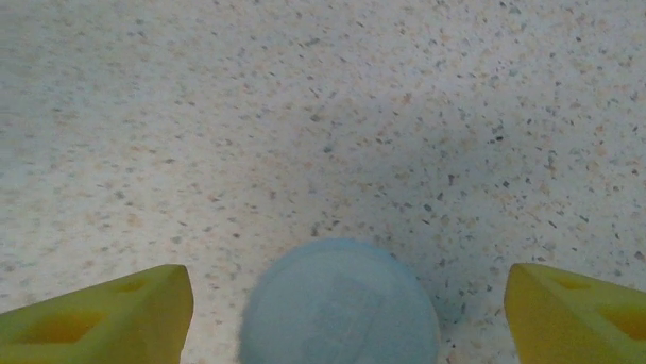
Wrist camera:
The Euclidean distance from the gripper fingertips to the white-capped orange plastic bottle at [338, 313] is 0.5in.
